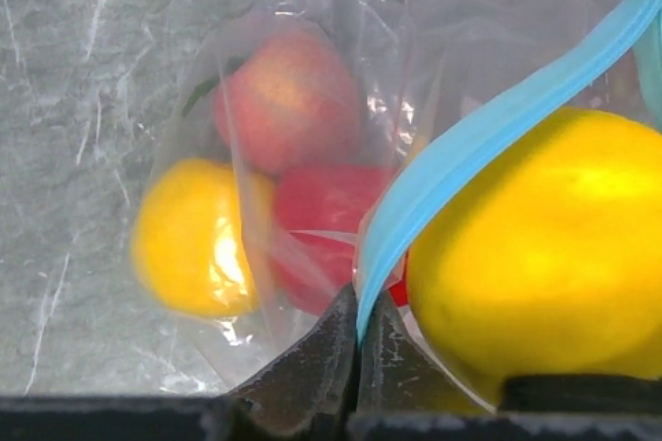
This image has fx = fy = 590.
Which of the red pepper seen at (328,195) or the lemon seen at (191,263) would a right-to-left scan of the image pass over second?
the lemon
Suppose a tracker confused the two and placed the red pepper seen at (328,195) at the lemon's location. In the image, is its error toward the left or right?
left
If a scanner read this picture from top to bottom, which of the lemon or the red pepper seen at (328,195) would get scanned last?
the lemon
